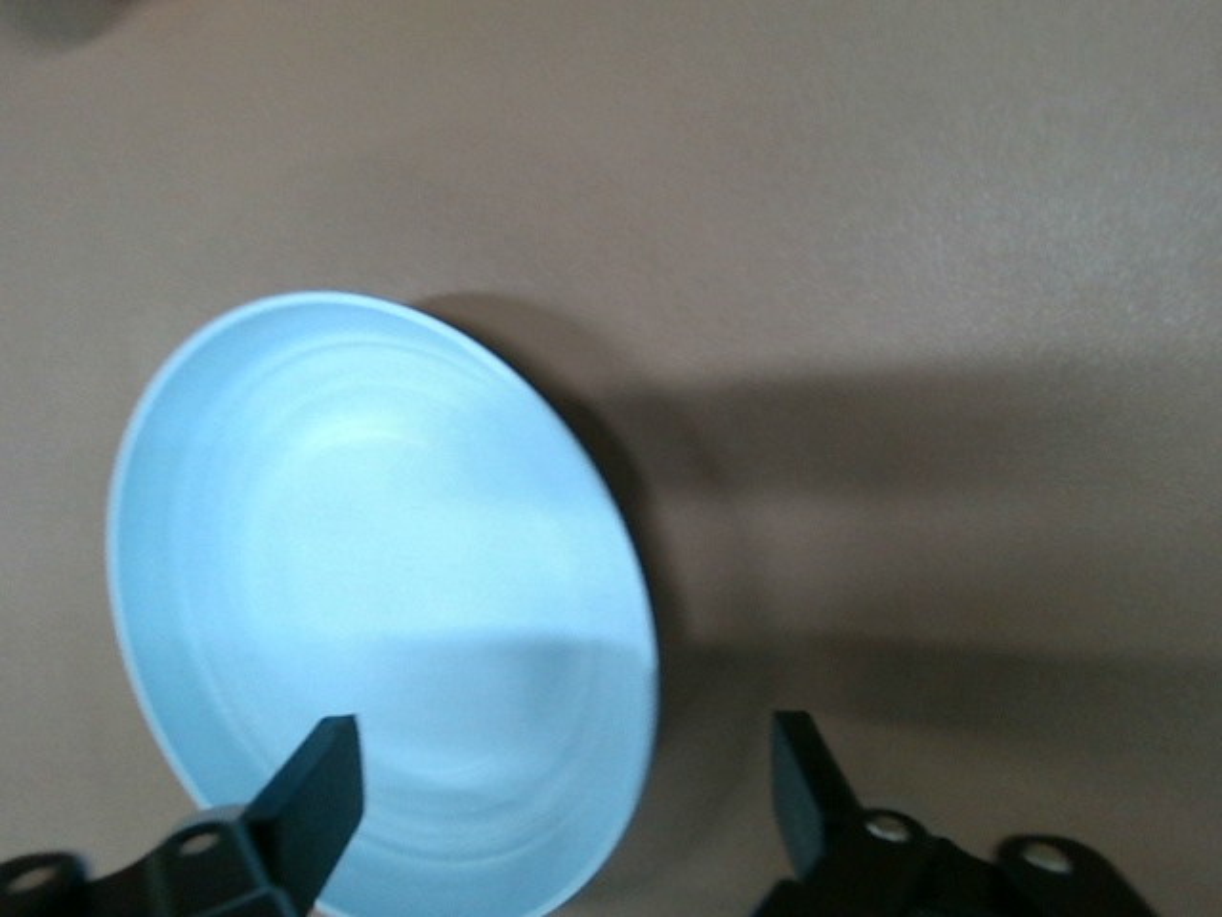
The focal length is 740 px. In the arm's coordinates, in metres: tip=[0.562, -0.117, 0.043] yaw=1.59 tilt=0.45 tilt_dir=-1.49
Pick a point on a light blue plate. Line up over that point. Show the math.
Light blue plate: at (358, 524)
Spot straight below the gripper: (632, 669)
Error right in the image ≈ -0.100 m
Error up in the image ≈ 0.029 m
Image right, in the arm's axes = (cos(yaw), sin(yaw)) = (cos(1.59), sin(1.59)) = (-0.019, 1.000)
Image up, in the arm's axes = (-sin(yaw), cos(yaw)) = (-1.000, -0.019)
Move = error right · image right + error up · image up = -0.100 · (-0.019, 1.000) + 0.029 · (-1.000, -0.019) = (-0.027, -0.101) m
Goal = tip + move = (0.562, -0.117) + (-0.027, -0.101) = (0.535, -0.218) m
Length of the move = √((-0.027)² + (-0.101)²) = 0.105 m
Lined up before moving (within 0.02 m)? 0.105 ≥ 0.02, so no
